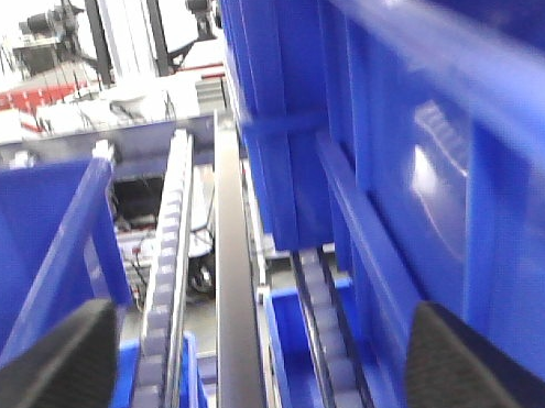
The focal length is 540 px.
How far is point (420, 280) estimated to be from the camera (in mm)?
326

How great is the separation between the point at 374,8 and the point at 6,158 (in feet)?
2.665

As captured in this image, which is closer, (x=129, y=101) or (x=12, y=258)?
(x=12, y=258)

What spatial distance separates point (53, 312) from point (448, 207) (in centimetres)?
24.3

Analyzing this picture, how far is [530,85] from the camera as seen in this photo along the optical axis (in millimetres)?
144

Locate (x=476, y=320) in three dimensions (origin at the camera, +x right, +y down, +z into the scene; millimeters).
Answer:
(85, 49, 230)

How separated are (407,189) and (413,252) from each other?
0.131 feet

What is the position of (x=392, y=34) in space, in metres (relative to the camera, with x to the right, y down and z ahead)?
(0.050, -0.071, 0.230)

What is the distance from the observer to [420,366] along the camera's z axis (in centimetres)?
11.9

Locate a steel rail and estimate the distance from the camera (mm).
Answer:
[228,287], 565 mm

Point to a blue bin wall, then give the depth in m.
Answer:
(443, 178), 0.256 m

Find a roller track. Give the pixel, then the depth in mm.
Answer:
(169, 267), 646 mm

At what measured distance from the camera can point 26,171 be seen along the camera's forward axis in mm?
519

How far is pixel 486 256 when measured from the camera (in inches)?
8.38

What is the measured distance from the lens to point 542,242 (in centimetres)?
17.6

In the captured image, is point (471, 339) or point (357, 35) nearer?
point (471, 339)

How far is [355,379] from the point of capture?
473 mm

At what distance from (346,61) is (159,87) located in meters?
1.418

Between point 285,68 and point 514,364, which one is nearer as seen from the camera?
point 514,364

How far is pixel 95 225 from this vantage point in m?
0.493
